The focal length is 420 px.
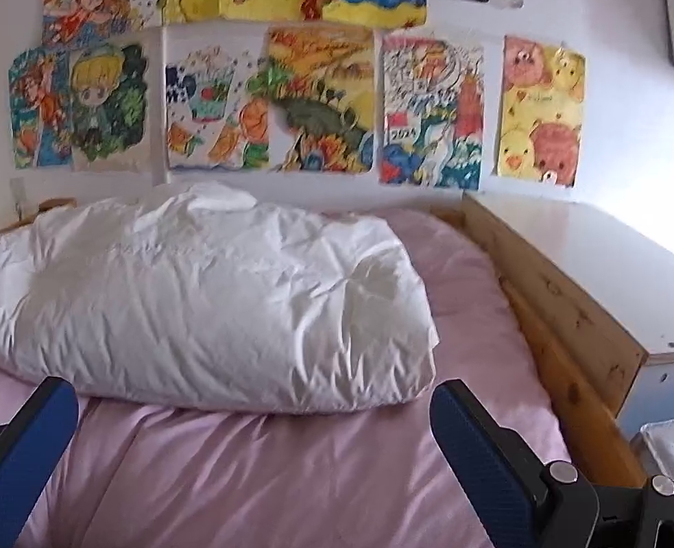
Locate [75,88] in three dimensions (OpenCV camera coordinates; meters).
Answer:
(-0.682, -0.506, 0.885)

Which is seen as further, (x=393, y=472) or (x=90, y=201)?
(x=90, y=201)

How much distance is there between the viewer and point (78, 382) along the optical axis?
0.320 metres

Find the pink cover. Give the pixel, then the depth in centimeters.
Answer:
(295, 504), 27.0 centimeters

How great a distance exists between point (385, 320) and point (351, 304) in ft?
0.118

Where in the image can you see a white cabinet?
[631, 284]

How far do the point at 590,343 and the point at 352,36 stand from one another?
81.4 cm

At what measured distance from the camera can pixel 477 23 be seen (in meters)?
0.854

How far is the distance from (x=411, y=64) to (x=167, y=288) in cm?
82.2

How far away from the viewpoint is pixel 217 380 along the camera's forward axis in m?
0.334

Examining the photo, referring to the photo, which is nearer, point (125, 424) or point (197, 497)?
point (197, 497)

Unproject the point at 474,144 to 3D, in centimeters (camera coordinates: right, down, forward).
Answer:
(35.4, -31.3, 97.5)

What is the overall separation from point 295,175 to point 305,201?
2.69 inches

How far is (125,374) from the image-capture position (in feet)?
1.070

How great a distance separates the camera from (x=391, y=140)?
0.975 metres

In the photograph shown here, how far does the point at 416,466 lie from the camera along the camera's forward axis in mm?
308

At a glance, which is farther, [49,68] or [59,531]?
[49,68]

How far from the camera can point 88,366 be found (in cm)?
31.8

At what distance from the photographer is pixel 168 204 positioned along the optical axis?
0.436m
